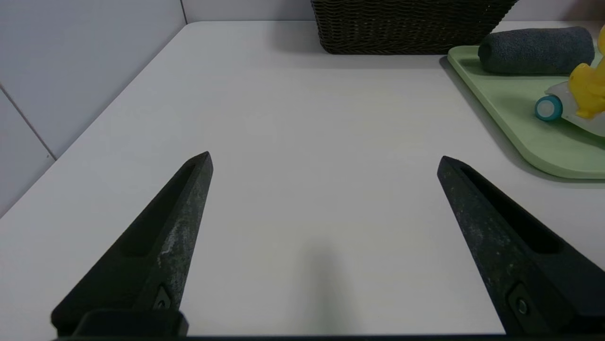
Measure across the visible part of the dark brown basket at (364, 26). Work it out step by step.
Real size ~ 23.7 cm
Edges: (317, 27), (494, 27)
Size in the image = 494 - 317 = 177 px
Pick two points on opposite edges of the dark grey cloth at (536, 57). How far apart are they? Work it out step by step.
Real size ~ 5.3 cm
Edges: (535, 29), (537, 73)
Size in the image = sqrt((537 - 535)**2 + (73 - 29)**2) = 44 px
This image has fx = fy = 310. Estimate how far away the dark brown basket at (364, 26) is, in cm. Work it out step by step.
Distance from the camera = focal length * real size / size in the image = 310 * 23.7 / 177 = 41.5 cm
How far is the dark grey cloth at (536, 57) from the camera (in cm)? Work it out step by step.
Distance from the camera = focal length * real size / size in the image = 310 * 5.3 / 44 = 37.3 cm
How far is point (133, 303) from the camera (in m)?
0.061
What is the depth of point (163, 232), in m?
0.078
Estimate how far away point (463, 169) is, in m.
0.109
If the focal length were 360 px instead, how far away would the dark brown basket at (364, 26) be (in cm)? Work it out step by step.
Distance from the camera = focal length * real size / size in the image = 360 * 23.7 / 177 = 48.2 cm
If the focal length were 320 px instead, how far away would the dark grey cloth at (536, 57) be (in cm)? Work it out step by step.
Distance from the camera = focal length * real size / size in the image = 320 * 5.3 / 44 = 38.5 cm
